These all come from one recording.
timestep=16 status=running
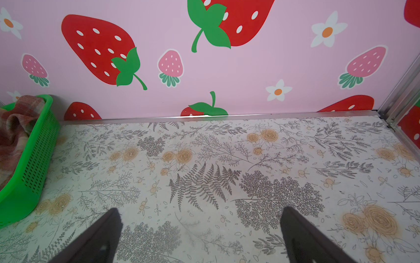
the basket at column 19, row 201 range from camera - 31.8 centimetres.
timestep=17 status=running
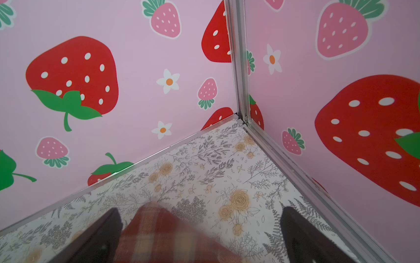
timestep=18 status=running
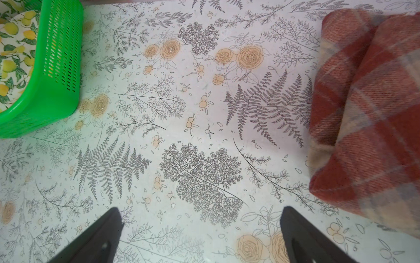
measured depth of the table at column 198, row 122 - 25.4 centimetres.
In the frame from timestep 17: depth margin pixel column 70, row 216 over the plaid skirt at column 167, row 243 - 11.6 centimetres.
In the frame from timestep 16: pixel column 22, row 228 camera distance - 33.4 centimetres.
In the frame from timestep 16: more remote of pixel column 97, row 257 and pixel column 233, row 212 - Pixel column 233, row 212.
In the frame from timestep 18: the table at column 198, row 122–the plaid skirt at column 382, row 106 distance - 20.2 centimetres.
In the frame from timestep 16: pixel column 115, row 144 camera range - 46.0 centimetres.
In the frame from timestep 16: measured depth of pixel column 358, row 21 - 33.1 centimetres.
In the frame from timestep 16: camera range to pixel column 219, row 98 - 48.0 centimetres.
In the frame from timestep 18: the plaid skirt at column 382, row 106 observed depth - 16.6 centimetres.
